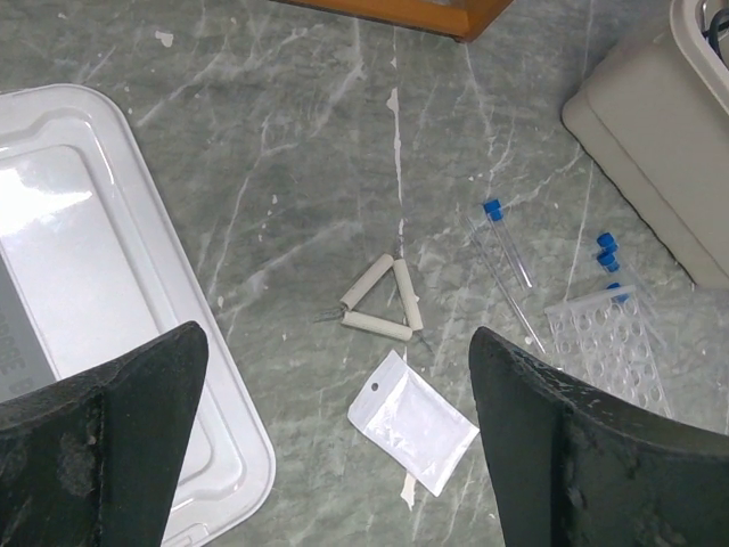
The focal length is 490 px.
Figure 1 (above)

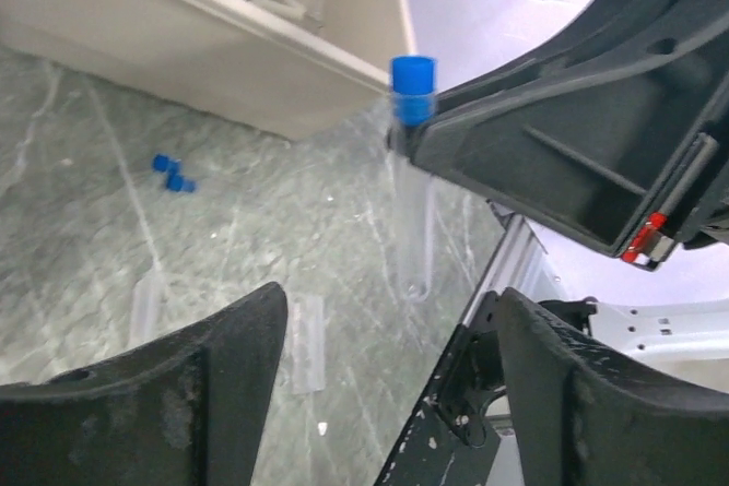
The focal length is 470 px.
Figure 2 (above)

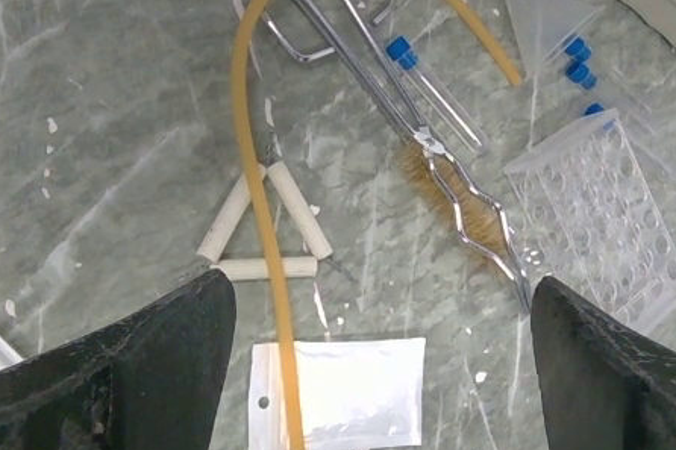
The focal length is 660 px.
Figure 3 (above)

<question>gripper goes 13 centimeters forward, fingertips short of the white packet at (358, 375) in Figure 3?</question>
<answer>nope</answer>
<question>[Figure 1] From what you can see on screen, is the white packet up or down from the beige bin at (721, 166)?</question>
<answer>down</answer>
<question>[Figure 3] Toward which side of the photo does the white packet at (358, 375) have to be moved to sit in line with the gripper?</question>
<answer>right</answer>
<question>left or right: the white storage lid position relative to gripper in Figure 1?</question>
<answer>left</answer>
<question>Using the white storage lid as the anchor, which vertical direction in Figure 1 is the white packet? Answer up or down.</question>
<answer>down</answer>
